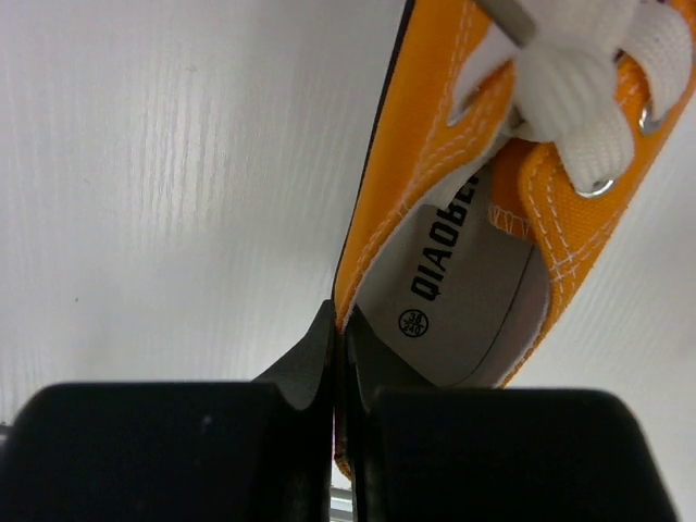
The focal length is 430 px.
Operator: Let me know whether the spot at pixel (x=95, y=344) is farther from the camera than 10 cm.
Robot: yep
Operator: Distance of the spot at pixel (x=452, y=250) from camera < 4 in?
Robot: nope
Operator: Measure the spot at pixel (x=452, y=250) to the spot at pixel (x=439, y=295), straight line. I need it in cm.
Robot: 1.6 cm
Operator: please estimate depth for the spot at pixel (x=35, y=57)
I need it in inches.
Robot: 6.0 in
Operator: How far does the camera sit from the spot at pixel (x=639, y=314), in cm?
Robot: 19.7 cm
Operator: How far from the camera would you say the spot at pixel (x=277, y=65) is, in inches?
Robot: 6.1 in
